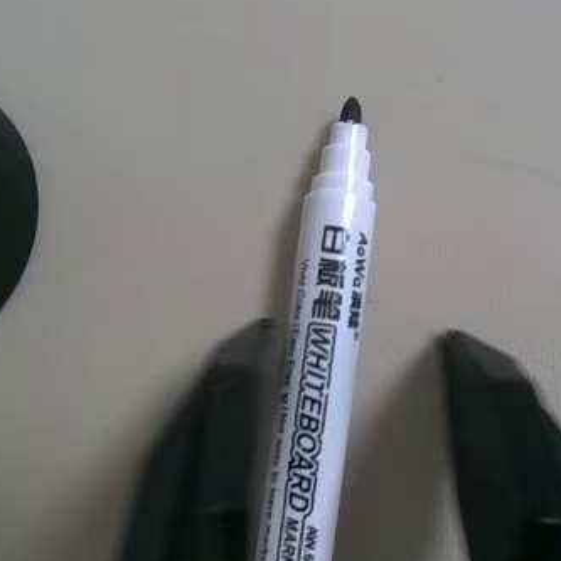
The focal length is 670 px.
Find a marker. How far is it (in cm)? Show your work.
Position in the image: (325, 363)
Edges: (284, 356), (356, 365)
Size in pixels = sqrt((356 - 284)^2 + (365 - 356)^2) = 73 px
Actual size: about 1.3 cm
Depth = focal length * actual size / size in pixels = 670 * 1.3 / 73 = 11.9 cm
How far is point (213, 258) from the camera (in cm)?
13.4
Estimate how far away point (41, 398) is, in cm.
13.6
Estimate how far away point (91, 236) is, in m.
0.138
